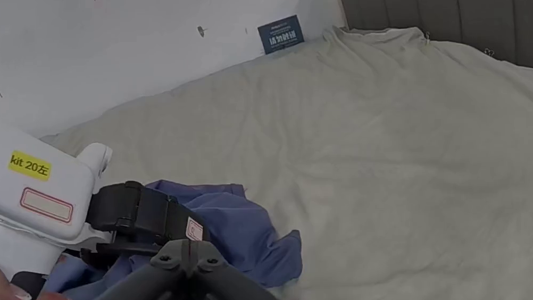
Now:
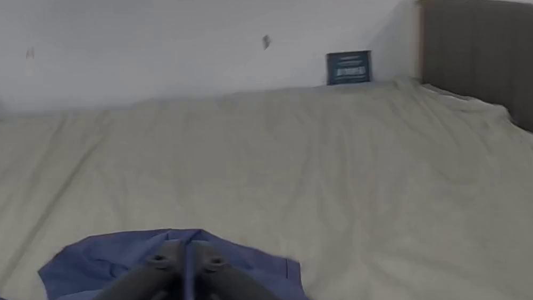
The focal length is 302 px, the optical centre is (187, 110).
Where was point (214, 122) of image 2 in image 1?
[167, 109]
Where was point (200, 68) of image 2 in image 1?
[149, 70]
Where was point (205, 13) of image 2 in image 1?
[141, 21]
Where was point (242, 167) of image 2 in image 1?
[193, 135]
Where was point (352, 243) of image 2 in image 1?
[283, 162]
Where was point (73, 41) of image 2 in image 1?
[33, 75]
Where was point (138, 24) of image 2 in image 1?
[86, 45]
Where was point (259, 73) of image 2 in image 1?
[202, 60]
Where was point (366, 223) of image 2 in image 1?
[293, 145]
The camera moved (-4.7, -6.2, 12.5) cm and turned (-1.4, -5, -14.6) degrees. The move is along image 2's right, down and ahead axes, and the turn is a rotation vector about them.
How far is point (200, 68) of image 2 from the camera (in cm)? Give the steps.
In image 1: (149, 70)
Lens distortion: small
Corrected for the turn = (149, 70) rotated by (1.4, 5, 14.6) degrees = (187, 58)
Parallax in x = 187 - 200 = -13 px
Pixels from centre = 187 - 187 = 0 px
Depth = (focal length * move right - pixels from centre * move ahead) / parallax = (302 * (-4.7) - 0 * 12.5) / (-13) = (-1419.4 - 0) / (-13) = -1419.4 / (-13) = 109.2 cm
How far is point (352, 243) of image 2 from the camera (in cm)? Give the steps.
In image 1: (283, 162)
Lens distortion: too large to triangulate
Depth: about 34.0 cm
